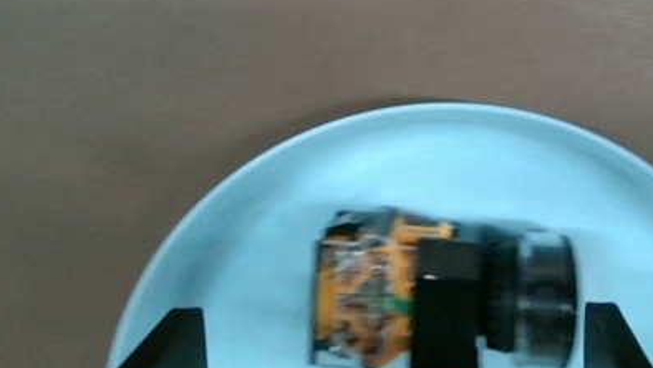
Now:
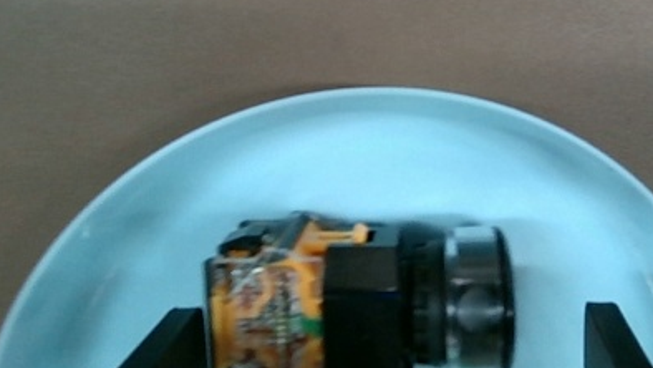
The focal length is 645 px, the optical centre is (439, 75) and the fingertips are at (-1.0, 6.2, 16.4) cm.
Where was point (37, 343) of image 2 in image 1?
[164, 302]
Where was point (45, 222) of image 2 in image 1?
[172, 199]
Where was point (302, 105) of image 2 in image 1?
[401, 114]
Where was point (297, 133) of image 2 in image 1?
[394, 138]
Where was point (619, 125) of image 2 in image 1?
out of view
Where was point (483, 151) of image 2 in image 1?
[554, 167]
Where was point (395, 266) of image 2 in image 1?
[476, 260]
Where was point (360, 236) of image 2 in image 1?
[444, 232]
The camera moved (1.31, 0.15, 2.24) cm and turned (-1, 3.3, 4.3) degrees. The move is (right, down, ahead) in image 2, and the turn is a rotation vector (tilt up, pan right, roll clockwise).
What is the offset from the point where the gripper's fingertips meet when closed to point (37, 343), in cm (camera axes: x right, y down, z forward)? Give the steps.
Match in image 1: (164, 302)
Lens distortion: small
With the camera's turn undone = (164, 302) rotated by (1, -3.3, -4.3) degrees = (139, 317)
Parallax in x = 139 − 37 = 102 px
Pixels from centre = 139 − 439 = -300 px
Depth = (focal length × move right − pixels from centre × move ahead) ÷ parallax = (645 × 1.31 − (-300) × 2.24) ÷ 102 = (844.95 − (-672)) ÷ 102 = 1516.95 ÷ 102 = 14.9 cm
Right of the camera ≈ -9.4 cm
Down from the camera ≈ 6.3 cm
From the fingertips = (right, down, depth) − fingertips = (-9.4, 6.3, 14.9) − (-1.0, 6.2, 16.4) = (-8.4, 0.1, -1.5) cm
Would closing now pinch that exact spot? no
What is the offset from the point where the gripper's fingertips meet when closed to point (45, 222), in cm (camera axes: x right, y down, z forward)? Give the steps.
Match in image 1: (172, 199)
Lens distortion: small
With the camera's turn undone = (172, 199) rotated by (1, -3.3, -4.3) degrees = (138, 212)
Parallax in x = 138 − 45 = 93 px
Pixels from centre = 138 − 439 = -301 px
Depth = (focal length × move right − pixels from centre × move ahead) ÷ parallax = (645 × 1.31 − (-301) × 2.24) ÷ 93 = (844.95 − (-674.24)) ÷ 93 = 1519.19 ÷ 93 = 16.3 cm
Right of the camera ≈ -10.1 cm
Down from the camera ≈ 3.8 cm
From the fingertips = (right, down, depth) − fingertips = (-10.1, 3.8, 16.3) − (-1.0, 6.2, 16.4) = (-9.1, -2.4, -0.1) cm
Would closing now pinch that exact spot? no
